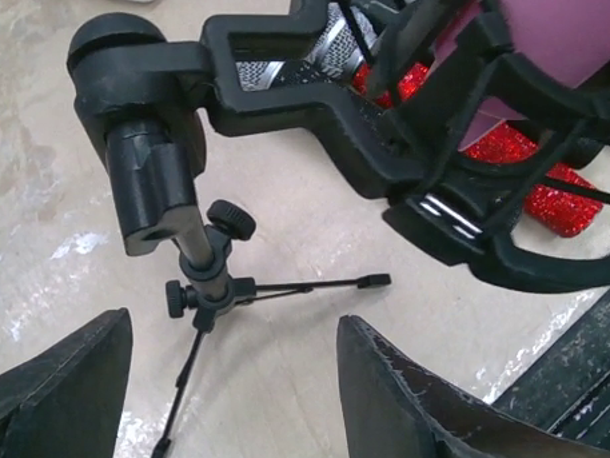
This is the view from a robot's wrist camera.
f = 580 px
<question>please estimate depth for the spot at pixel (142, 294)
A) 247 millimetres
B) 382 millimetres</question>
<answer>B</answer>
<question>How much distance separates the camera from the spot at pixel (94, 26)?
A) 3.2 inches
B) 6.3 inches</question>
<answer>A</answer>
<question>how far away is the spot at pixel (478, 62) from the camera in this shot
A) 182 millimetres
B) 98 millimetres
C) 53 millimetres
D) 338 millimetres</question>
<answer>B</answer>
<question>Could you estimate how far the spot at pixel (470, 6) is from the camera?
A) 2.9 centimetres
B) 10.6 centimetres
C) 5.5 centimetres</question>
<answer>B</answer>
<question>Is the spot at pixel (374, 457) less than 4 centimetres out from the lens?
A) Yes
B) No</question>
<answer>B</answer>
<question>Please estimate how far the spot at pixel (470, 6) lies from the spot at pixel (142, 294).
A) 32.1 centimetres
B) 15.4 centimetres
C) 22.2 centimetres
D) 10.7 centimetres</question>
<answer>A</answer>
